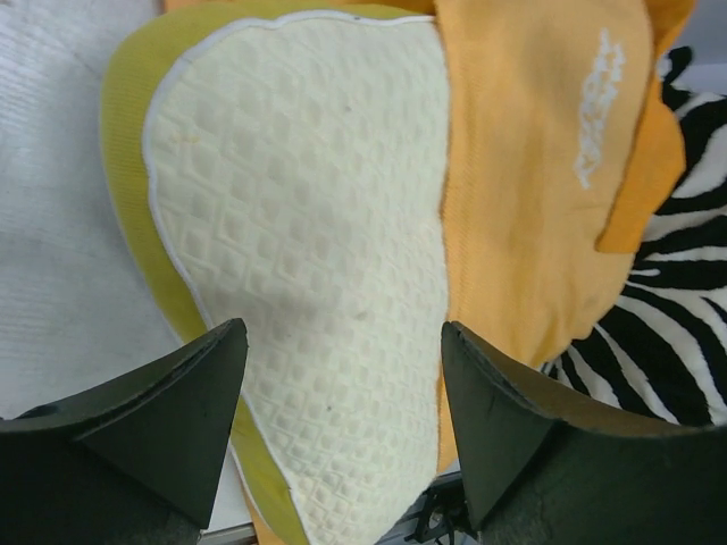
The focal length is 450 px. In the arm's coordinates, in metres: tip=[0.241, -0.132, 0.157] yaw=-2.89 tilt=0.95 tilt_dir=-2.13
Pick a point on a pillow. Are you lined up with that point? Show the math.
Pillow: pixel (307, 216)
Going straight down, the gripper lands at: (255, 290)
Error right in the image: about 0.025 m
Error up in the image: about 0.029 m
Image right, in the arm's axes = (cos(yaw), sin(yaw)) = (cos(-2.89), sin(-2.89)) = (-0.969, -0.249)
Image up, in the arm's axes = (-sin(yaw), cos(yaw)) = (0.249, -0.969)
Move = error right * image right + error up * image up = 0.025 * (-0.969, -0.249) + 0.029 * (0.249, -0.969) = (-0.017, -0.034) m
Goal = tip + move = (0.241, -0.132) + (-0.017, -0.034) = (0.224, -0.166) m
Length of the move = sqrt((-0.017)^2 + (-0.034)^2) = 0.038 m
Lined up (within 0.02 m)? 0.038 >= 0.02, so no
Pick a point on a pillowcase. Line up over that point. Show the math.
Pillowcase: pixel (534, 170)
Going straight down, the gripper lands at: (255, 290)
Error right in the image: about 0.244 m
Error up in the image: about 0.042 m
Image right, in the arm's axes = (cos(yaw), sin(yaw)) = (cos(-2.89), sin(-2.89)) = (-0.969, -0.249)
Image up, in the arm's axes = (-sin(yaw), cos(yaw)) = (0.249, -0.969)
Move = error right * image right + error up * image up = 0.244 * (-0.969, -0.249) + 0.042 * (0.249, -0.969) = (-0.226, -0.101) m
Goal = tip + move = (0.241, -0.132) + (-0.226, -0.101) = (0.015, -0.233) m
Length of the move = sqrt((-0.226)^2 + (-0.101)^2) = 0.248 m
Lined up before the move (within 0.02 m)? 0.248 >= 0.02, so no
